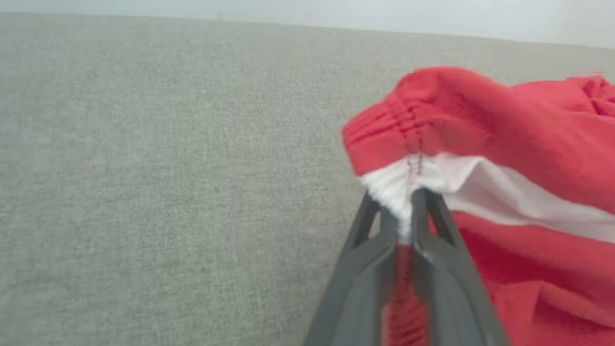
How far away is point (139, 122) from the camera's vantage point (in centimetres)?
22.9

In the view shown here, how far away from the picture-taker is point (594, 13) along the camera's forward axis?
25.98 inches

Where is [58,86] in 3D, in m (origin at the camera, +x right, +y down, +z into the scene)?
(-0.136, -0.048, 0.247)

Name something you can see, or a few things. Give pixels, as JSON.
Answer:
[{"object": "garment", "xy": [558, 190]}]

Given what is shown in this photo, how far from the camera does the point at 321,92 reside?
27.5 centimetres

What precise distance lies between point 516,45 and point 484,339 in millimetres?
475

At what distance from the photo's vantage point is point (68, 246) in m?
0.170

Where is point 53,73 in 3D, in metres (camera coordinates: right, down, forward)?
(-0.145, -0.058, 0.258)

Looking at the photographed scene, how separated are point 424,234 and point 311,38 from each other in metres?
0.307

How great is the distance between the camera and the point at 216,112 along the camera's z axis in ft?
0.796

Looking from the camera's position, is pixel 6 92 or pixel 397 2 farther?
pixel 397 2

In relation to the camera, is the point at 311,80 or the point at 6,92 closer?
the point at 6,92

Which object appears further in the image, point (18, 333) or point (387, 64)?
point (387, 64)

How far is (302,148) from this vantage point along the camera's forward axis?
0.742ft

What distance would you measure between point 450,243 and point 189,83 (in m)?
0.221

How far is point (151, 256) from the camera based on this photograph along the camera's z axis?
0.169 m

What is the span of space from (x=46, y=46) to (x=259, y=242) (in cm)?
21.1

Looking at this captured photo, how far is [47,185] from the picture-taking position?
7.50 inches
